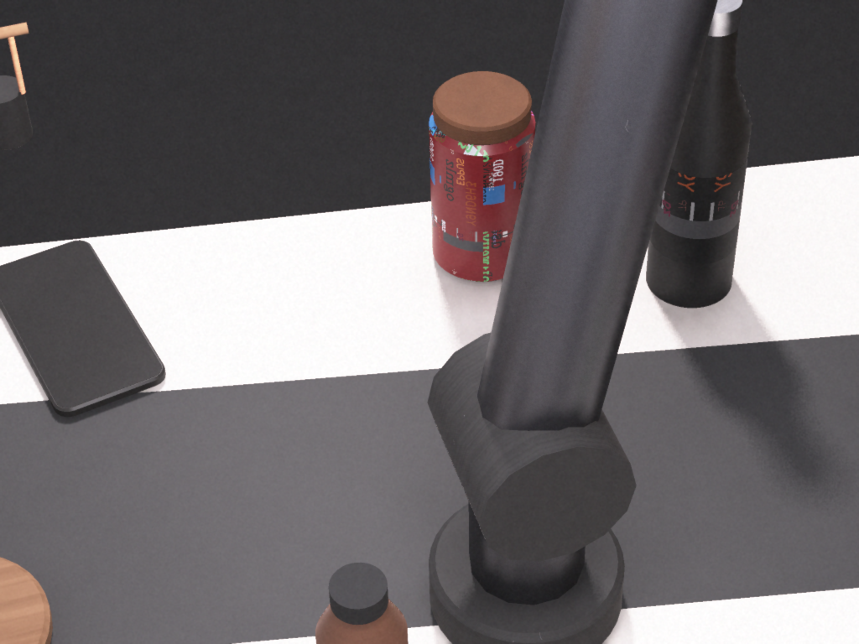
Between the bottle @ (705, 179) and the surface at (287, 8), the one lying at greater depth is the surface at (287, 8).
Between the jar @ (478, 171) and the surface at (194, 135), the one lying at greater depth is the surface at (194, 135).
The distance between the lens and the surface at (428, 210) is 4.4 ft.
From the lens, the surface at (481, 106) is about 4.0 ft away.
Looking through the camera, the surface at (491, 231) is about 4.1 ft away.
